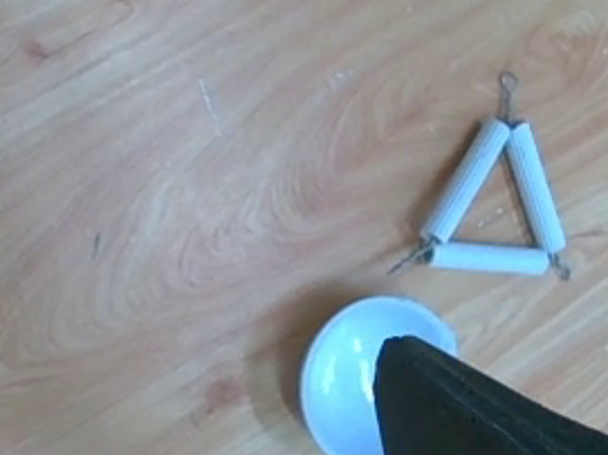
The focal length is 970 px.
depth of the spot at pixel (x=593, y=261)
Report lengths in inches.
About 17.3 inches from the camera.
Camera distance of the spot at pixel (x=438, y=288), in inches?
Depth: 15.8 inches.
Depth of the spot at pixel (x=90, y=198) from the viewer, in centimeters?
About 32.8 centimeters.
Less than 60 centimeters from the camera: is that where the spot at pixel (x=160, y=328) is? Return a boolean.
True
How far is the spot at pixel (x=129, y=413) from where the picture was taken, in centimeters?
The camera is 34.2 centimeters from the spot at pixel (x=129, y=413).
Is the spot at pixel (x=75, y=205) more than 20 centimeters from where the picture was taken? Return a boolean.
True
